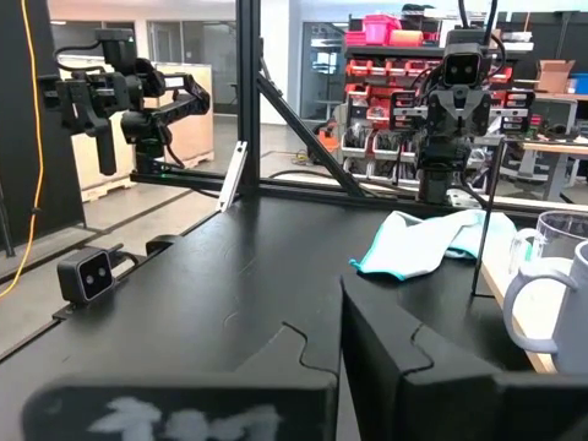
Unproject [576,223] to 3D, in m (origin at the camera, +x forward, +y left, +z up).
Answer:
(0.325, -0.234, -0.003)

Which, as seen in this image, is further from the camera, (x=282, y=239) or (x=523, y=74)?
(x=523, y=74)

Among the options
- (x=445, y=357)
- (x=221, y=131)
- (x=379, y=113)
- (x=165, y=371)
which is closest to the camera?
(x=445, y=357)

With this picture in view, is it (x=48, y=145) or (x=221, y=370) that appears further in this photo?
(x=48, y=145)

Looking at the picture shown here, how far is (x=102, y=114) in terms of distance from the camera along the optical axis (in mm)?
599

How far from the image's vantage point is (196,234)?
23.57 inches

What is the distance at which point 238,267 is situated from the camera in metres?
0.503

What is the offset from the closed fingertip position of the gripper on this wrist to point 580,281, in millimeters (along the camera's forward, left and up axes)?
(121, -156, -16)

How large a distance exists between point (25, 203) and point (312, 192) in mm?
2185

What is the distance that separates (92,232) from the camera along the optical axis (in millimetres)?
2695

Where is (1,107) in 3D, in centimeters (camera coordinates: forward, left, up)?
(208.7, 152.8, 59.2)

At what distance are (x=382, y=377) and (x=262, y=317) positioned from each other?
34.7 cm

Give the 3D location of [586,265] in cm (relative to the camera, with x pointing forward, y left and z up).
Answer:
(22.4, -16.7, -2.6)

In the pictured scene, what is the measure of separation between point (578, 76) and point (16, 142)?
415.9cm

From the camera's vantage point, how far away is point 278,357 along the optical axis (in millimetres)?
62

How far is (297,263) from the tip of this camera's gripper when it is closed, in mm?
410

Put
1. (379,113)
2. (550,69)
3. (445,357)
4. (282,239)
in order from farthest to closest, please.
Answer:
1. (550,69)
2. (379,113)
3. (282,239)
4. (445,357)

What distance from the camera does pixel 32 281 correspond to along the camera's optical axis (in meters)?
2.043

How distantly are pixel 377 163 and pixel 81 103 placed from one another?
76.01 inches

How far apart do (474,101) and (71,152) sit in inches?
103.15

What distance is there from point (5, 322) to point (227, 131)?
2.817m

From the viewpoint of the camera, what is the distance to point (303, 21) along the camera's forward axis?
444.0cm

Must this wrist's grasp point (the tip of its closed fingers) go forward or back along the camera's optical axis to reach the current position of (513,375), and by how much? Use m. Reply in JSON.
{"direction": "back", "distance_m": 0.074}

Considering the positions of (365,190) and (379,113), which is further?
(379,113)

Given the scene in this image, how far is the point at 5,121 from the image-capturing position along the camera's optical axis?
2110 millimetres

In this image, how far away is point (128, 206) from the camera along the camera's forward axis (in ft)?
10.656

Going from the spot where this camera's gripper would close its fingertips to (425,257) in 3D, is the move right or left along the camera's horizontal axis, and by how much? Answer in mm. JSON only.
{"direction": "right", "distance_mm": 160}
